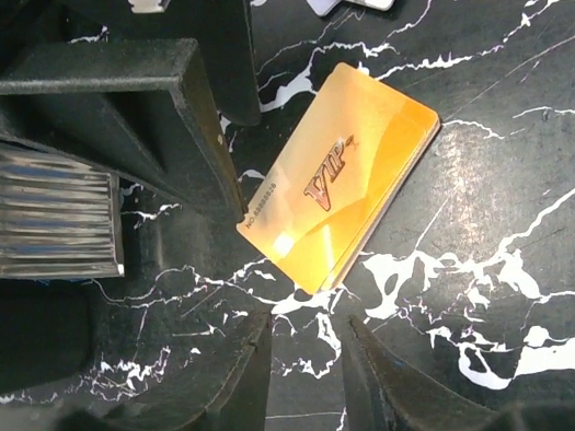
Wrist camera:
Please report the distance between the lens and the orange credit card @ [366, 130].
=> About 20.2 centimeters.
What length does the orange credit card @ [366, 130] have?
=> About 9.3 centimeters.
